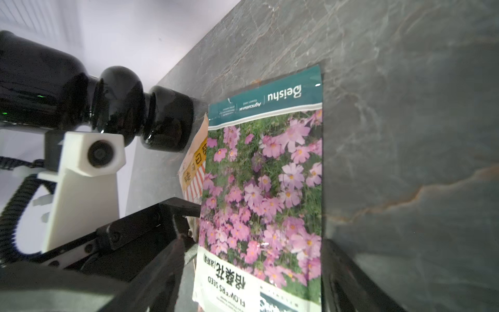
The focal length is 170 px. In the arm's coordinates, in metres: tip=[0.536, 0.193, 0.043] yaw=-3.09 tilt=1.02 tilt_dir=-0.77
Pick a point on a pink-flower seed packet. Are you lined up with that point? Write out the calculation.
Pink-flower seed packet: at (269, 189)
Spot straight below the gripper: (281, 243)
Offset right in the image ≈ -0.008 m
Offset up in the image ≈ 0.032 m
Image right, in the arm's axes = (cos(yaw), sin(yaw)) = (cos(-3.09), sin(-3.09)) = (-0.999, -0.052)
Image up, in the arm's axes = (-sin(yaw), cos(yaw)) = (0.052, -0.999)
Move = offset right * image right + offset up * image up = -0.008 * (-0.999, -0.052) + 0.032 * (0.052, -0.999) = (0.010, -0.032) m
Target = tip + move = (0.536, 0.193) + (0.010, -0.032) = (0.546, 0.161) m
Distance to move = sqrt(0.010^2 + (-0.032)^2) = 0.034 m
Lined up (within 0.02 m)? 0.034 >= 0.02, so no
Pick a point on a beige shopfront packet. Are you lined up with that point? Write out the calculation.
Beige shopfront packet: at (193, 173)
Spot straight below the gripper: (281, 243)
Offset right in the image ≈ -0.146 m
Offset up in the image ≈ 0.053 m
Image right, in the arm's axes = (cos(yaw), sin(yaw)) = (cos(-3.09), sin(-3.09)) = (-0.999, -0.052)
Image up, in the arm's axes = (-sin(yaw), cos(yaw)) = (0.052, -0.999)
Move = offset right * image right + offset up * image up = -0.146 * (-0.999, -0.052) + 0.053 * (0.052, -0.999) = (0.149, -0.045) m
Target = tip + move = (0.536, 0.193) + (0.149, -0.045) = (0.685, 0.148) m
Distance to move = sqrt(0.149^2 + (-0.045)^2) = 0.156 m
Lined up (within 0.02 m)? 0.156 >= 0.02, so no
